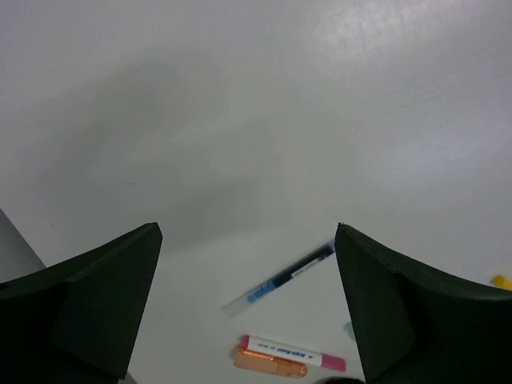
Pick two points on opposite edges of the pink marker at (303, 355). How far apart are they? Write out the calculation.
True size ≈ 12.5 cm
Opposite edges: (241, 340), (346, 366)
Size in the image = √((346 − 241)² + (366 − 340)²) = 108 px
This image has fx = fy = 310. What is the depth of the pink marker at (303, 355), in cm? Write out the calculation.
Depth = focal length × true size ÷ size in the image = 310 × 12.5 ÷ 108 = 35.9 cm
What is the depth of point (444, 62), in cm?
23.6
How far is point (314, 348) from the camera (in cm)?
35.1
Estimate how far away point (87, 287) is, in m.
0.087
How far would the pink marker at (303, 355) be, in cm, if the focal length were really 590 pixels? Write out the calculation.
Depth = focal length × true size ÷ size in the image = 590 × 12.5 ÷ 108 = 68.3 cm
